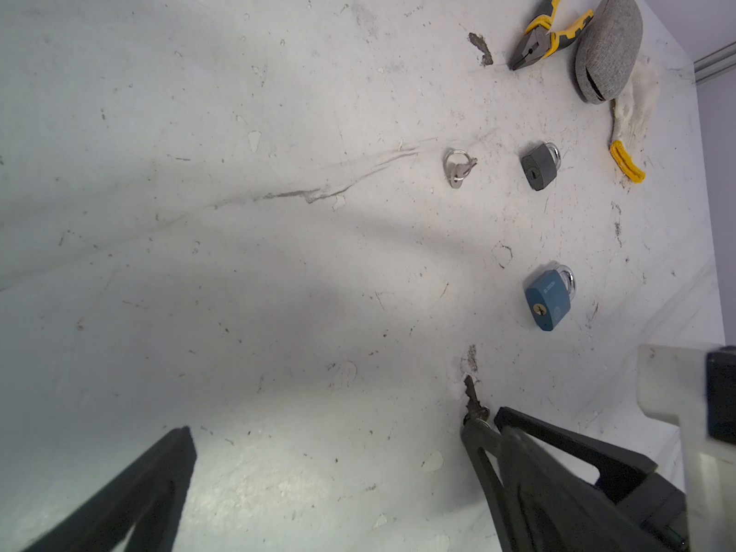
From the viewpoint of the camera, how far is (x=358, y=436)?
0.577 feet

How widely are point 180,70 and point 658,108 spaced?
0.646 meters

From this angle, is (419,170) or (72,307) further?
(419,170)

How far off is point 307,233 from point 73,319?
4.20 inches

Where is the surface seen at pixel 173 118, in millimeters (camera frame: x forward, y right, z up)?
(142, -93, 70)

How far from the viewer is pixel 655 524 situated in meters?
0.144

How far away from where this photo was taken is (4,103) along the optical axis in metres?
0.111

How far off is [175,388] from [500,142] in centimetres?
28.9

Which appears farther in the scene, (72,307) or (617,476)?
(617,476)

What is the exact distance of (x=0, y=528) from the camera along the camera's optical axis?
0.332 ft

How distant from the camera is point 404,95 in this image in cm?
22.1

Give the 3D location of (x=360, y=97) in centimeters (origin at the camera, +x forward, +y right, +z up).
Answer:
(20.1, -0.6, 10.9)

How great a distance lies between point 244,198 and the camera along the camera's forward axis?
155 mm

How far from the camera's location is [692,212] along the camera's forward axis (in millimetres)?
523

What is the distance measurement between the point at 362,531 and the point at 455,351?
0.377ft

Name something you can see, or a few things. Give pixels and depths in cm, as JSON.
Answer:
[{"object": "key", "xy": [471, 397], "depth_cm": 22.5}]

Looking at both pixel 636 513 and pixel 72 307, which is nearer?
pixel 72 307

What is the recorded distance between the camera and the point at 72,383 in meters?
0.114
